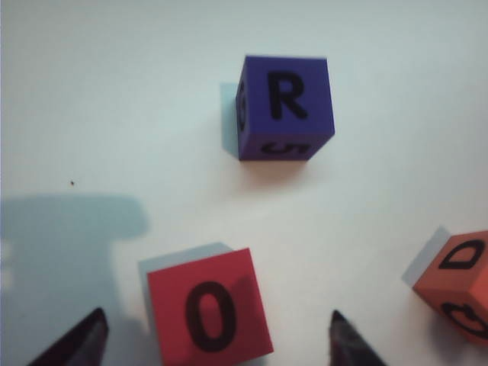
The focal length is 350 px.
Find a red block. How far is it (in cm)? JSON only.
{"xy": [207, 305], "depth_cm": 16.3}
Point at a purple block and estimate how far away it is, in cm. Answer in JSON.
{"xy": [284, 102], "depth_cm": 19.9}
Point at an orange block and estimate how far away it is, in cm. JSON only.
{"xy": [453, 285], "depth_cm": 19.9}
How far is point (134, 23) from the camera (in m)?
0.253
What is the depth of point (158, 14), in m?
0.259
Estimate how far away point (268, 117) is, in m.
0.195
